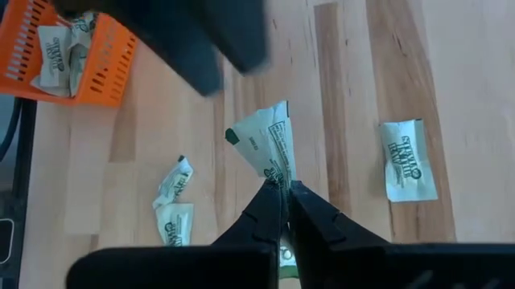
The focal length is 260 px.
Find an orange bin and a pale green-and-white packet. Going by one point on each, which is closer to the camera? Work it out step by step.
Orange bin: pixel (29, 13), depth: about 25.6 cm
Pale green-and-white packet: pixel (408, 173), depth: about 19.6 cm
Comparison: 19.6 < 25.6
Answer: pale green-and-white packet
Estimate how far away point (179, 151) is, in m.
0.25
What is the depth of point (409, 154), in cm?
19.8
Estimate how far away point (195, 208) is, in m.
0.23
